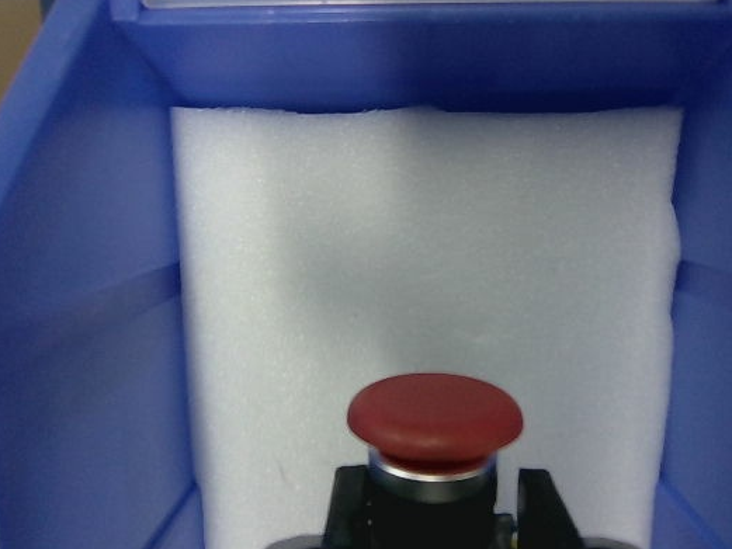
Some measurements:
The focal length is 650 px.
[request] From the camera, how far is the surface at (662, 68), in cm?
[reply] ~20 cm.
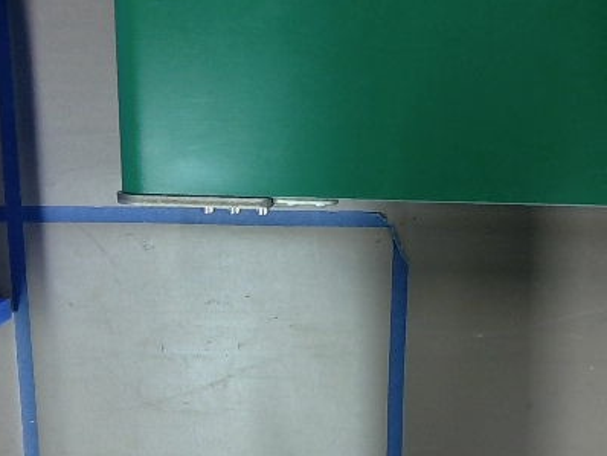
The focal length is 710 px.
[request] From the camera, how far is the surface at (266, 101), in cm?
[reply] ~36 cm.
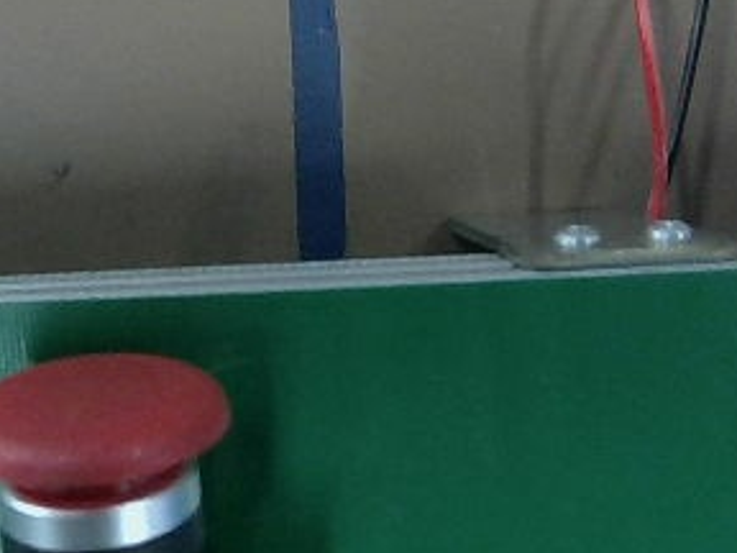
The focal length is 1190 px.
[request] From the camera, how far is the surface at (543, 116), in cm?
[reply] ~26 cm.
